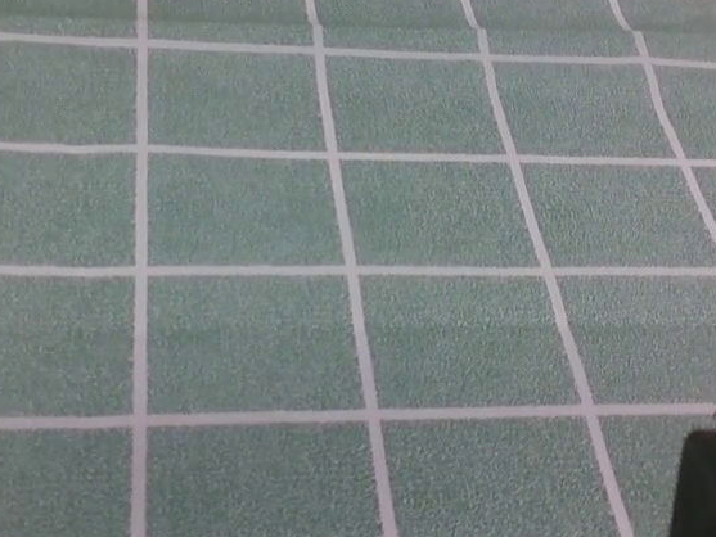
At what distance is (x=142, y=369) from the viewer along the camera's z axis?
9.39 inches

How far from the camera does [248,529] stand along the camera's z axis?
22.0 cm

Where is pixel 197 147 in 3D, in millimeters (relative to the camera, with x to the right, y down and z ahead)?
(-39, -30, 282)

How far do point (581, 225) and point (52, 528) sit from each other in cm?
14.4

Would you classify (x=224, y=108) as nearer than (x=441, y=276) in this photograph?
No

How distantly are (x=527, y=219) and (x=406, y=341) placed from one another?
52mm

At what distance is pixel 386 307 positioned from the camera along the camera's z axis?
259 millimetres

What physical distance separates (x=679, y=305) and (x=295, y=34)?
0.12m

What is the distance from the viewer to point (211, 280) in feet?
0.84

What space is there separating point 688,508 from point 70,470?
0.14m

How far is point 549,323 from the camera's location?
26.4cm

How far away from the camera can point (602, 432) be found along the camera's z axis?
0.811ft

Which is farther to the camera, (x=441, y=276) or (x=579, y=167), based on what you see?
(x=579, y=167)

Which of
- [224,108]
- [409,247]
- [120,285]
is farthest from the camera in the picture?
[224,108]

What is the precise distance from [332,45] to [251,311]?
0.10 metres

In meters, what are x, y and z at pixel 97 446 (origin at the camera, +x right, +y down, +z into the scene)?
(-0.051, 0.034, 0.226)

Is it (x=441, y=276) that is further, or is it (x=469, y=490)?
(x=441, y=276)

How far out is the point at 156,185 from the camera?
272 millimetres

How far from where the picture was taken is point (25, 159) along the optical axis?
271 millimetres

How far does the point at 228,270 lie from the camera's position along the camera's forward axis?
0.849 ft

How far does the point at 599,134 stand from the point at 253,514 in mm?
147

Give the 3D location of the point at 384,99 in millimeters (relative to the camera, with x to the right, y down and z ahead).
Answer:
(7, -45, 305)

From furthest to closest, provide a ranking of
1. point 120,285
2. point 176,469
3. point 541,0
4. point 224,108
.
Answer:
point 541,0 > point 224,108 > point 120,285 > point 176,469
